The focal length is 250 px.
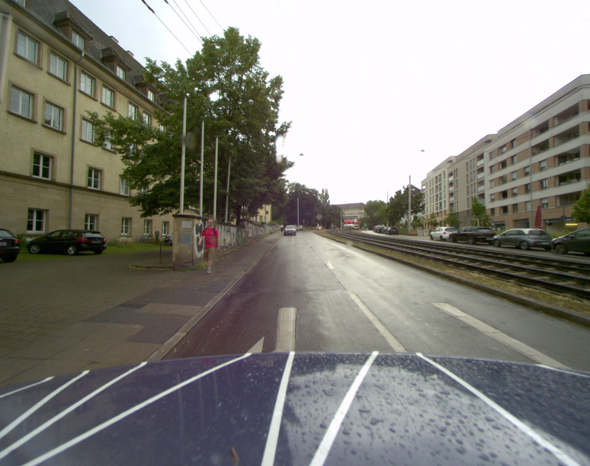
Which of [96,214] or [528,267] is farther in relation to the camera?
[96,214]

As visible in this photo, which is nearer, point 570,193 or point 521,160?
point 570,193

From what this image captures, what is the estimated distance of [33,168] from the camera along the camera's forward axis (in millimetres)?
16335

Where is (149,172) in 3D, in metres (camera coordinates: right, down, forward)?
(-8.34, -3.47, 14.02)

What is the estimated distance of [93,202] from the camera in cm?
2036

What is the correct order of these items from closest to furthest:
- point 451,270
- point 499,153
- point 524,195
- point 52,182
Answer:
point 451,270, point 52,182, point 524,195, point 499,153

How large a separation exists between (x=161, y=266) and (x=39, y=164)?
63.8 feet

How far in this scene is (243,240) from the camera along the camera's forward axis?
56.7 feet

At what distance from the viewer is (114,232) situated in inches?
879

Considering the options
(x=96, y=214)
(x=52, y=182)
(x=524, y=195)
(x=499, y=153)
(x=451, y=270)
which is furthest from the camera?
(x=499, y=153)

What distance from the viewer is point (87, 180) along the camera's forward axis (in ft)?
65.3

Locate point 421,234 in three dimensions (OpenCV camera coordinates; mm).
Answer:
(20986, 204, 41088)

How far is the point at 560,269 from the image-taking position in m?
9.85

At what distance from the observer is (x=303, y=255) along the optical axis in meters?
13.8

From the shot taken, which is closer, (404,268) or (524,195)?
(404,268)

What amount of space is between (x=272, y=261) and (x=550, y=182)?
46812 millimetres

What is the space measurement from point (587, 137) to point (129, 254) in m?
52.1

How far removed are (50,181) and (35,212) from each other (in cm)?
241

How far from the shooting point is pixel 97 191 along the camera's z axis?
808 inches

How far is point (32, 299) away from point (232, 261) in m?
6.25

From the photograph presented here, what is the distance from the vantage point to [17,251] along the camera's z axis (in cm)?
1095

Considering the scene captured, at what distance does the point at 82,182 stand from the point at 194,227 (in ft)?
58.1

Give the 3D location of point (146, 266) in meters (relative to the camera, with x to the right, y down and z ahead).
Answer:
(-6.05, 1.35, 10.05)
